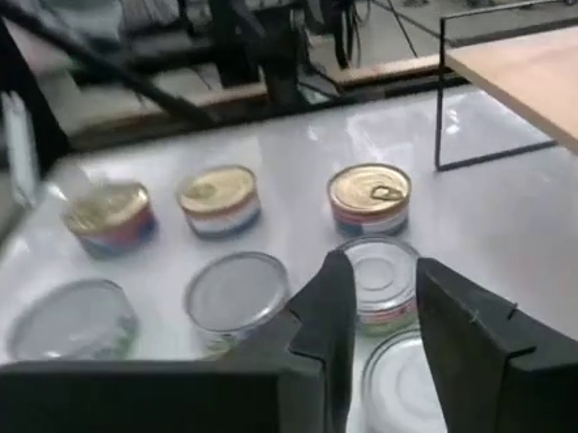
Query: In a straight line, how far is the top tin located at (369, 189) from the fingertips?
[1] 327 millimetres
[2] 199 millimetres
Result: 1
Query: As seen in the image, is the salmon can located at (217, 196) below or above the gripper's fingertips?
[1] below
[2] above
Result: 2
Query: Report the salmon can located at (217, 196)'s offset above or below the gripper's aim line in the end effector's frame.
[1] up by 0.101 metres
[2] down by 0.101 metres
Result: 2
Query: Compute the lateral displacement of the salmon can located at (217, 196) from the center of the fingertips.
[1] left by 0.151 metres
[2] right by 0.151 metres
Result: 1
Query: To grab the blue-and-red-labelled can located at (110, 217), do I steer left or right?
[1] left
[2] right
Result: 1
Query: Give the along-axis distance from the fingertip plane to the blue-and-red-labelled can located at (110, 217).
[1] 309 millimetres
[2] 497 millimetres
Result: 1
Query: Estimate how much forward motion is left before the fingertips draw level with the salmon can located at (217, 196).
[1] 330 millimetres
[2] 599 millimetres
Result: 1
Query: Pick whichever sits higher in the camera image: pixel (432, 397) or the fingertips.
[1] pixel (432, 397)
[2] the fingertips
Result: 2
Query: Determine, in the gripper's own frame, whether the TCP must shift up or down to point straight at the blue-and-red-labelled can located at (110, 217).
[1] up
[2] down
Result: 2
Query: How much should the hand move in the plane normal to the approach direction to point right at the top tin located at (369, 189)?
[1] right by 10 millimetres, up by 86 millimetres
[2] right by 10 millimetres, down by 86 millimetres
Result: 2
